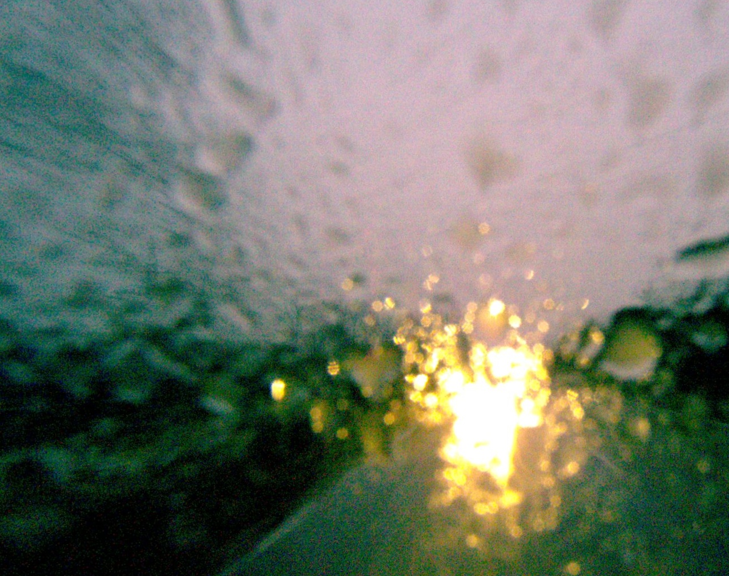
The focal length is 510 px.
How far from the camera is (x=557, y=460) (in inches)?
315

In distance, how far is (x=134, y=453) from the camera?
2532cm

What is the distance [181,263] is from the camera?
50.8 feet

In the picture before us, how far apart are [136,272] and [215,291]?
1.86 metres

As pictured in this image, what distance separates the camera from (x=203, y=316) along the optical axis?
15.3 meters

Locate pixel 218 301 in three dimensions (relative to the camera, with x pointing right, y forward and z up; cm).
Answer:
(-387, 1604, -49)

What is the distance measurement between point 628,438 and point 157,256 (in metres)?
12.6

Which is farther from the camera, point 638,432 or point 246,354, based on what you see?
point 246,354

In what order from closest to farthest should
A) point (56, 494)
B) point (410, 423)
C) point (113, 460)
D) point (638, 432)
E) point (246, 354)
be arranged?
1. point (638, 432)
2. point (410, 423)
3. point (246, 354)
4. point (56, 494)
5. point (113, 460)

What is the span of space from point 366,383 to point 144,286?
1395 cm

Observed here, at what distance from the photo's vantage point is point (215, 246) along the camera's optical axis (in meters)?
16.5

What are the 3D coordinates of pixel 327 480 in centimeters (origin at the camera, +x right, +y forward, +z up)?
(-56, 820, -307)

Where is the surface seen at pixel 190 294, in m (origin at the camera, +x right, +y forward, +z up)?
(-4.38, 15.36, -0.30)

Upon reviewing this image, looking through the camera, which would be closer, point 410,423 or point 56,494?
point 410,423

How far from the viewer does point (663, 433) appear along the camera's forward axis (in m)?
10.5

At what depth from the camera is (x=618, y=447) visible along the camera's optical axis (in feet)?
30.1

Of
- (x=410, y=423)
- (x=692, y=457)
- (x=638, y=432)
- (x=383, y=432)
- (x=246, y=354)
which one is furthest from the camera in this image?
(x=246, y=354)

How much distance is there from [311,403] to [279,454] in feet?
18.7

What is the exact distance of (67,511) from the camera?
14751 millimetres

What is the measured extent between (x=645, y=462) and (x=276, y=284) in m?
12.2

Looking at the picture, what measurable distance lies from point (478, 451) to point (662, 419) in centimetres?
708

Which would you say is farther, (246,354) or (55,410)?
(55,410)

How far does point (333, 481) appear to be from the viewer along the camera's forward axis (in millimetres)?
7937
